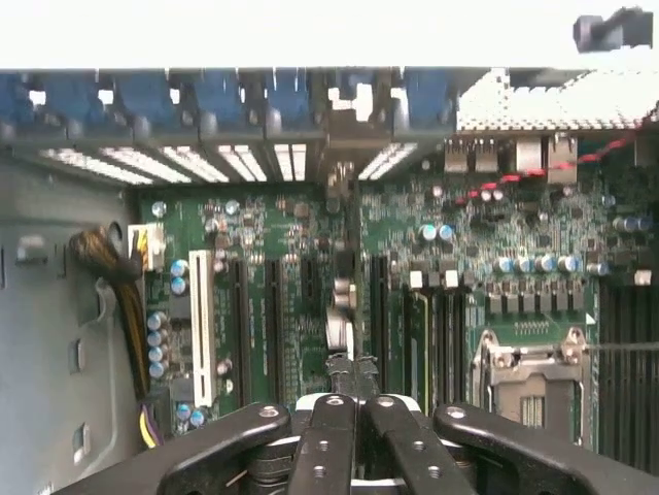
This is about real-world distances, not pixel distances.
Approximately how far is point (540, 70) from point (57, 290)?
18.5 cm

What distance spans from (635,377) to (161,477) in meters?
0.288

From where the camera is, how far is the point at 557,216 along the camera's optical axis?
0.810ft

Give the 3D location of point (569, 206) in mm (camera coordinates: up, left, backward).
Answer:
(28, -149, -247)

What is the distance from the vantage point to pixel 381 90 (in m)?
0.127

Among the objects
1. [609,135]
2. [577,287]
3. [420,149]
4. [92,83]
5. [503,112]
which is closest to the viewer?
[92,83]

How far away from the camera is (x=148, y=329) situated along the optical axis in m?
0.231

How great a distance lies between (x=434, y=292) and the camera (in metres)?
0.229

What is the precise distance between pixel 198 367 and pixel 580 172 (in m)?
0.254

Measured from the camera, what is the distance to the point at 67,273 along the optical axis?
172 millimetres

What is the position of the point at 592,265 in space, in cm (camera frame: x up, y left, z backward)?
(-0.8, -16.3, -24.8)

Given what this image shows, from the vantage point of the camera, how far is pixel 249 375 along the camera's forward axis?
23.7 centimetres

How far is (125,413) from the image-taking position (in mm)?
219

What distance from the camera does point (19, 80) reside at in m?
0.114

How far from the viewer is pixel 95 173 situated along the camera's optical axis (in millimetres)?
182

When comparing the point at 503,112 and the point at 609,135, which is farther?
the point at 609,135

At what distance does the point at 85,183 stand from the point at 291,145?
0.356 feet

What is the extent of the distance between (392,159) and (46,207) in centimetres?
14.1

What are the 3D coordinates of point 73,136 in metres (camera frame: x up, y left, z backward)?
(0.036, 0.080, -0.125)

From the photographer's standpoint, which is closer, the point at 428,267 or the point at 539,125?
the point at 539,125

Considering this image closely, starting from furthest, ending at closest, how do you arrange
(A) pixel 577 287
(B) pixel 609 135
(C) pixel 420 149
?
(A) pixel 577 287 → (B) pixel 609 135 → (C) pixel 420 149

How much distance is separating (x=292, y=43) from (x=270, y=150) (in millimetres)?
63

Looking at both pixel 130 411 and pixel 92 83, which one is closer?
pixel 92 83
